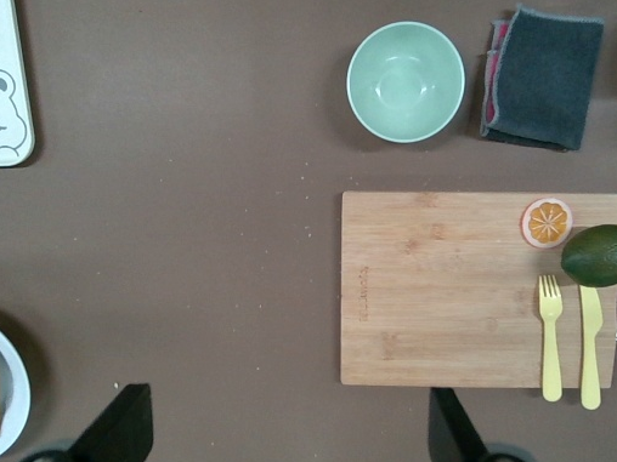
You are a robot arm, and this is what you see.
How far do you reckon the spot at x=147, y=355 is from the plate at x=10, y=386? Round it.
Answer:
18 cm
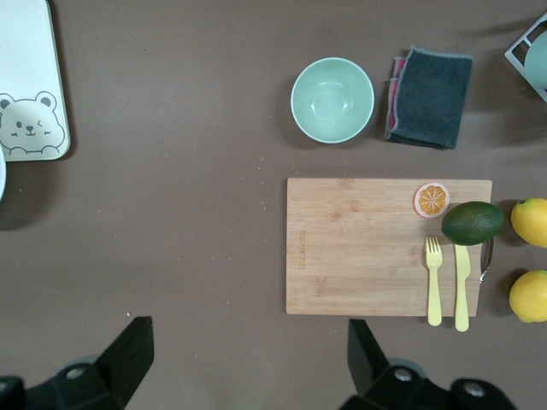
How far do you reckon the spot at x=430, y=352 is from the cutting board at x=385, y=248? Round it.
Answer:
22 cm
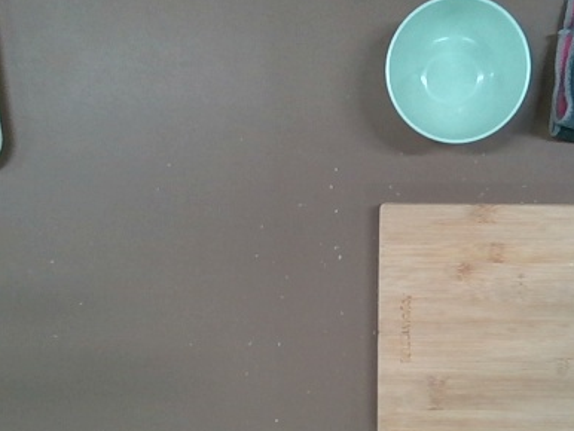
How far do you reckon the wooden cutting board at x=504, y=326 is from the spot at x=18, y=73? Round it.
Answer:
53 cm
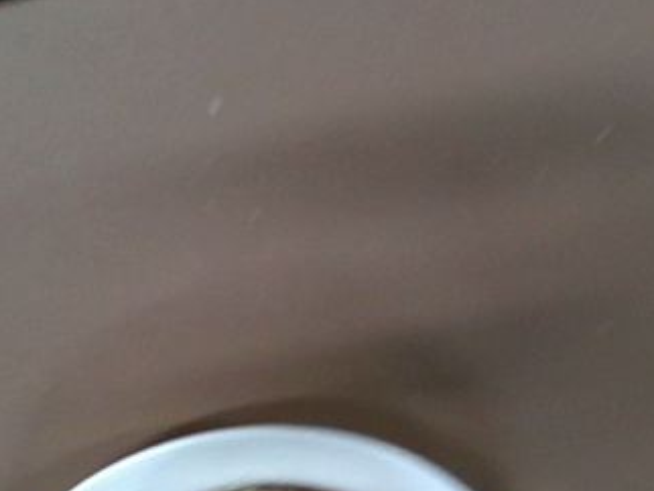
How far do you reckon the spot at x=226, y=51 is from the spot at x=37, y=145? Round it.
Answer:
7 cm
